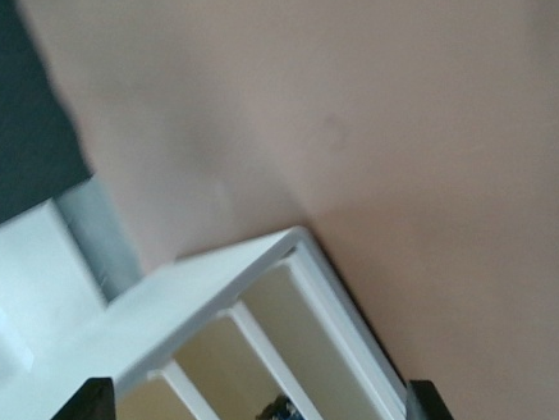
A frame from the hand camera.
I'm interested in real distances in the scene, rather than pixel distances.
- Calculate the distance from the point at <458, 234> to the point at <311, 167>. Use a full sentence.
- Measured point to point, the point at <458, 234> and the point at <311, 167> are 12.3 cm apart.
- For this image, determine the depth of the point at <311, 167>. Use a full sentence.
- Along the camera's viewing axis, the point at <311, 167> is 38.2 cm out.
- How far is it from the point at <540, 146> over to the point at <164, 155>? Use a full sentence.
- The estimated distance from the point at <164, 155> to the point at <540, 146> is 40.6 cm.
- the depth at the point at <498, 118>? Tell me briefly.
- The point at <498, 118> is at a depth of 25.3 cm.
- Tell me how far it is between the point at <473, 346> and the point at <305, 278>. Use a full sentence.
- The actual distance between the point at <473, 346> and the point at <305, 278> is close to 14.2 cm.
